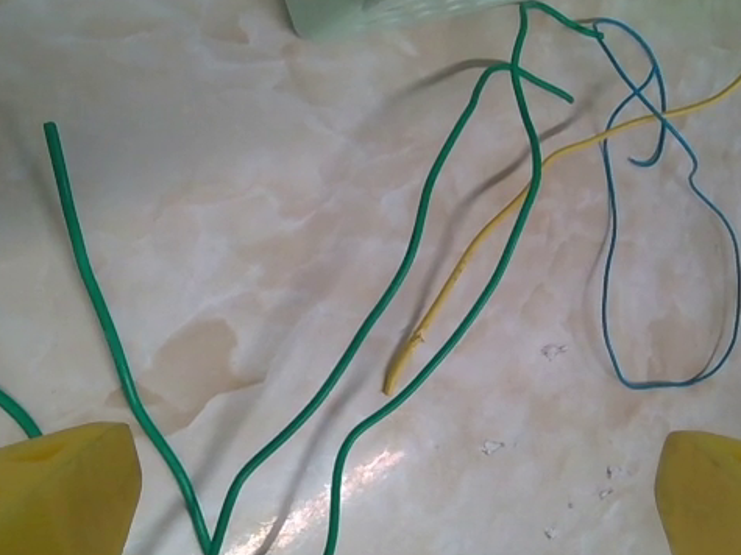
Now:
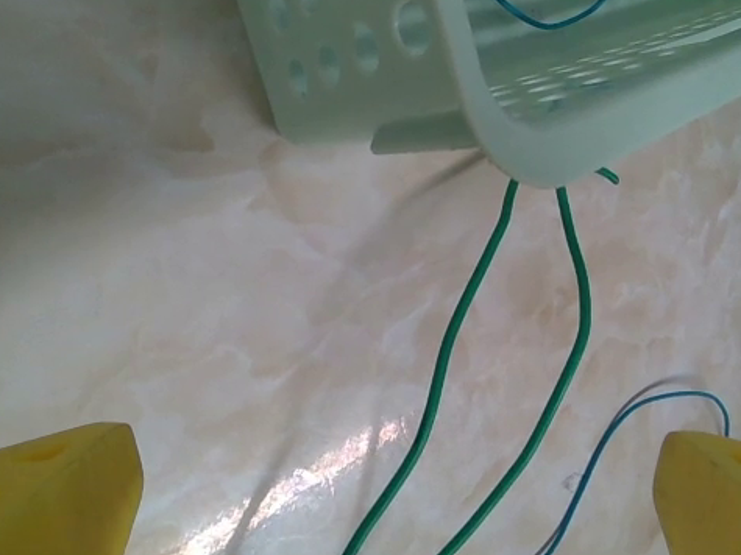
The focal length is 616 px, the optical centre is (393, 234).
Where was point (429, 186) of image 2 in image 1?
[413, 88]
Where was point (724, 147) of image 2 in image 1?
[672, 87]
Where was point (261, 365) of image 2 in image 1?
[286, 208]
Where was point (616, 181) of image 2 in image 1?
[572, 101]
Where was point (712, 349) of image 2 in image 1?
[673, 260]
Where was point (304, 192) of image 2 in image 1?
[316, 81]
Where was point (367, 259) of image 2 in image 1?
[366, 138]
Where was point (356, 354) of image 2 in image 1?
[360, 211]
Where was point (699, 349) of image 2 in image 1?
[661, 258]
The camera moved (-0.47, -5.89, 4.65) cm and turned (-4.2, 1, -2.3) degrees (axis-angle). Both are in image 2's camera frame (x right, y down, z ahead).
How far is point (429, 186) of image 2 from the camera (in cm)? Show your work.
Match in image 1: (413, 88)
Lens distortion: small
Without the rotation = (413, 88) rotated by (4.2, -1, 2.3) degrees = (409, 40)
Shift in y = 40 - 186 = -146 px
Pixels from centre = 40 - 234 = -194 px
Depth = (focal length * move down - pixels from centre * move ahead) / shift = (616 * (-5.89) - (-194) * 4.65) / (-146) = (-3628.24 - (-902.1)) / (-146) = -2726.14 / (-146) = 18.7 cm
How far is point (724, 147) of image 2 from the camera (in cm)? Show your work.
Match in image 1: (672, 87)
Lens distortion: small
Without the rotation = (672, 87) rotated by (4.2, -1, 2.3) degrees = (671, 51)
Shift in y = 51 - 147 = -96 px
Pixels from centre = 51 - 234 = -183 px
Depth = (focal length * move down - pixels from centre * move ahead) / shift = (616 * (-5.89) - (-183) * 4.65) / (-96) = (-3628.24 - (-850.95)) / (-96) = -2777.29 / (-96) = 28.9 cm
